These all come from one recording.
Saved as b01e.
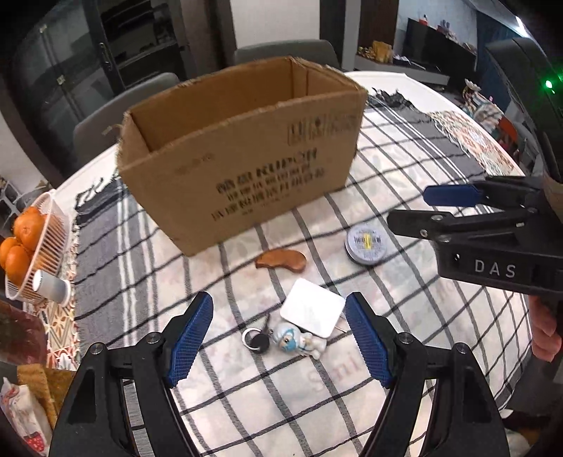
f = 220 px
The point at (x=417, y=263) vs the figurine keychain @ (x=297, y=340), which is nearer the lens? The figurine keychain @ (x=297, y=340)
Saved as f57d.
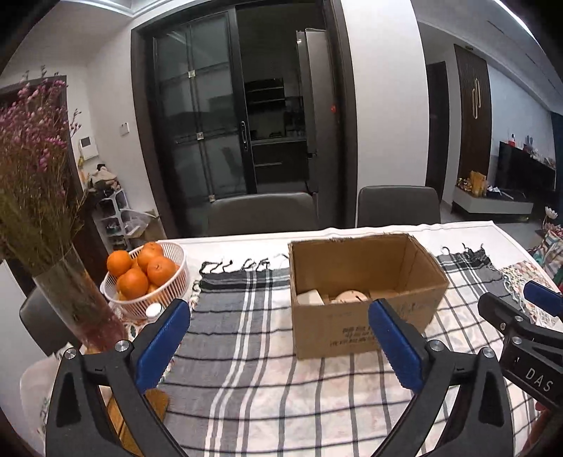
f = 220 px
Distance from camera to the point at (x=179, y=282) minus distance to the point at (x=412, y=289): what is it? 11.7 cm
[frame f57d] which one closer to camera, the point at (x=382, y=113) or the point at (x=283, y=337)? The point at (x=283, y=337)
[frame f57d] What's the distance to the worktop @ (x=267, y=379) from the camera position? 30.3 cm
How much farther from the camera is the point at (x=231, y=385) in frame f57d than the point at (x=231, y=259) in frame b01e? 4.5 cm
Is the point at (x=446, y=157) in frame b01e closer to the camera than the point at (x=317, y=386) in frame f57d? No
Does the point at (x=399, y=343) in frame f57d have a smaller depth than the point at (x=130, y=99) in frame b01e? Yes
